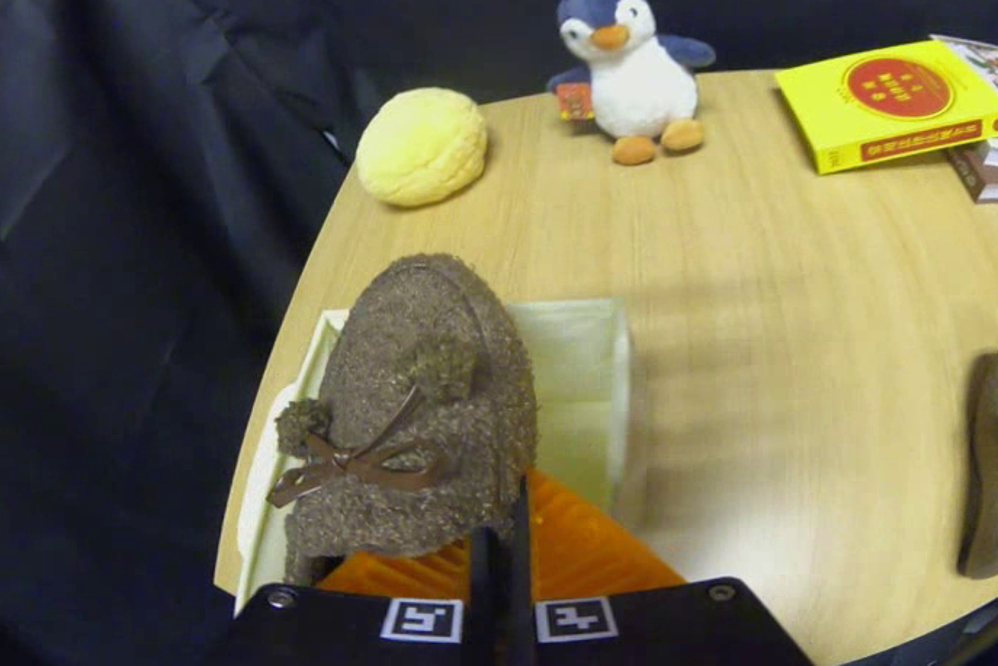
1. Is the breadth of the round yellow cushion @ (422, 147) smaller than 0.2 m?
Yes.
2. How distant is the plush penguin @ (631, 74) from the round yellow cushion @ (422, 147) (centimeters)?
23.7 cm.
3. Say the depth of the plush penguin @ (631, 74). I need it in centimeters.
41.9 cm.
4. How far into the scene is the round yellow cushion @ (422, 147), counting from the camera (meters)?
0.493 m.
